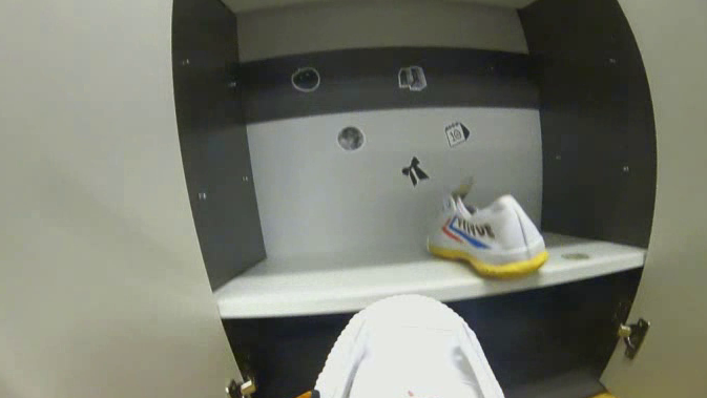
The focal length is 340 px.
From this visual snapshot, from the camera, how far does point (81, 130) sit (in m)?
0.126

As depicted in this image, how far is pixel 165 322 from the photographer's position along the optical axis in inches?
7.32

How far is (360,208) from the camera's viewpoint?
1.667 feet

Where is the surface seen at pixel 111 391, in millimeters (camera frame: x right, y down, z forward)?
(-129, 110, 115)

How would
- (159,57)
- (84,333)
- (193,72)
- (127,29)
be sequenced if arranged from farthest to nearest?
(193,72), (159,57), (127,29), (84,333)

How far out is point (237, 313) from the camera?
0.270m

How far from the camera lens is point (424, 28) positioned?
1.507 ft

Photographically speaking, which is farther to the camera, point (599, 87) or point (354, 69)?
point (354, 69)

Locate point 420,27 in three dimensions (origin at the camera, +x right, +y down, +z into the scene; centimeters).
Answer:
(10.6, -31.0, 45.9)

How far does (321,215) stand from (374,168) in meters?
0.114

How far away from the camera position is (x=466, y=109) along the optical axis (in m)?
0.485

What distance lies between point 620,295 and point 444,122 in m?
0.369

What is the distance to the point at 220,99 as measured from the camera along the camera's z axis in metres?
0.374

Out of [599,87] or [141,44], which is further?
[599,87]

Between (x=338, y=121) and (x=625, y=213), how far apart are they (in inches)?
16.38

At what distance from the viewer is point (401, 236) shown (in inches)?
20.34

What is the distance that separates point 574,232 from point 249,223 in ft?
1.558
